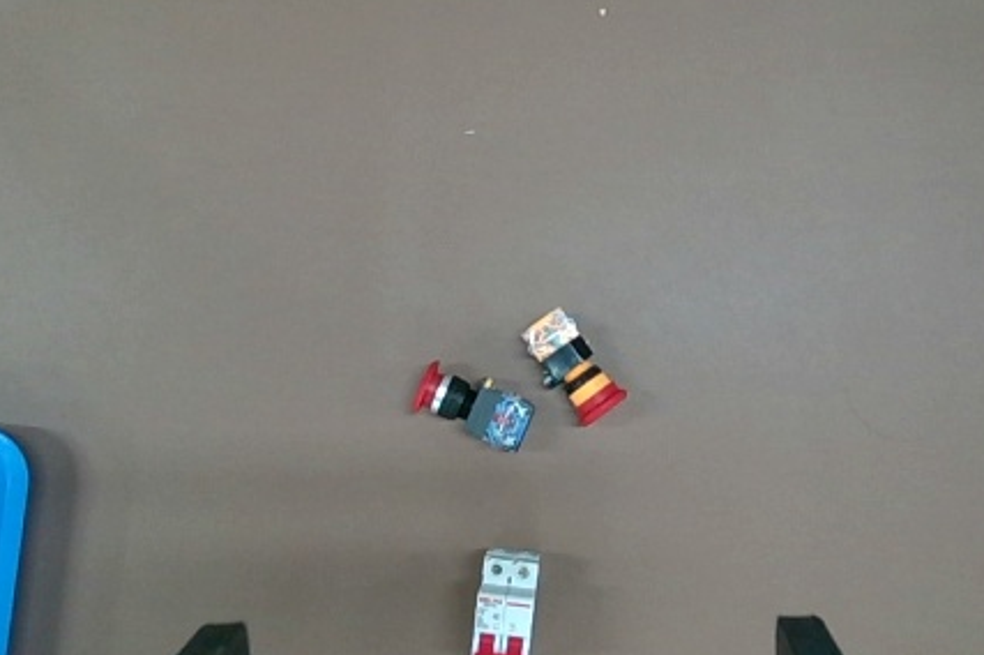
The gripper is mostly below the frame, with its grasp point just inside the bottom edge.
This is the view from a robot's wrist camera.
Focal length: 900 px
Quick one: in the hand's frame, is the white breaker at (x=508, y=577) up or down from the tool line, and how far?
158mm down.

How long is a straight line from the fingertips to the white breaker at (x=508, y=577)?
About 423mm.

